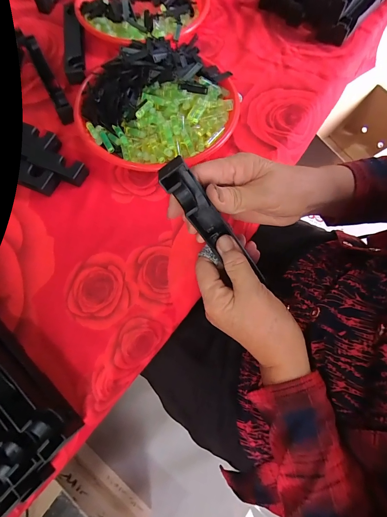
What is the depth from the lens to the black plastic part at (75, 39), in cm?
47.5
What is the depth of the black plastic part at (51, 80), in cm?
44.7
